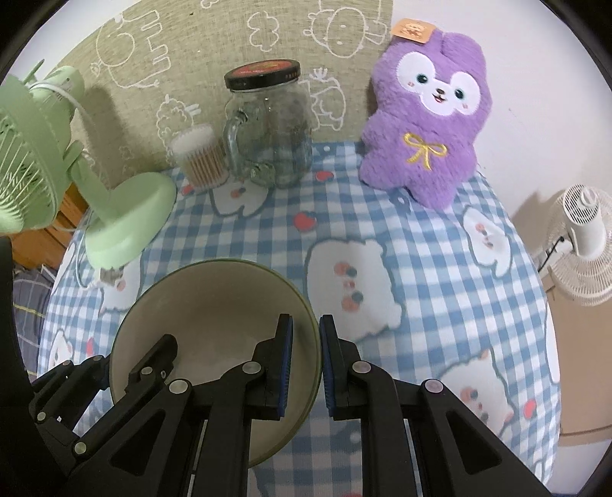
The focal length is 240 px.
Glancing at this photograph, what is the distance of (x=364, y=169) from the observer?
25.0 centimetres

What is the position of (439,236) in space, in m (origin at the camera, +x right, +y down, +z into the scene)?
(0.143, -0.028, 0.220)

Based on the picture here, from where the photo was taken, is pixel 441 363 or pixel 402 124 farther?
pixel 402 124

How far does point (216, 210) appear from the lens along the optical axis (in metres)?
0.256

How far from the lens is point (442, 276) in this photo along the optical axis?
198 mm

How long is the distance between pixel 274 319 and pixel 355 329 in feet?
0.253

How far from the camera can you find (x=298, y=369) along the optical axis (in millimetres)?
120

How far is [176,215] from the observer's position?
25.9cm

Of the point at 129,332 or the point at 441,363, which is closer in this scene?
the point at 129,332

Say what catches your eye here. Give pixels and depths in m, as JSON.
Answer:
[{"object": "table", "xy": [440, 275], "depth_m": 0.199}]

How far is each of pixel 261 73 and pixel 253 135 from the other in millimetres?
62

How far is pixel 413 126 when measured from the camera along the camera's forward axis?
0.591ft

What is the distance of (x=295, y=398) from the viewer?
0.370 ft

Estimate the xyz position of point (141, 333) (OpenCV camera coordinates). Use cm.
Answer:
(-10.5, 4.6, 12.1)

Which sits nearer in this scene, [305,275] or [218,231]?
[305,275]

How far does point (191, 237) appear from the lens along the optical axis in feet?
0.787

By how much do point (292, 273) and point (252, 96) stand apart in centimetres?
16.5
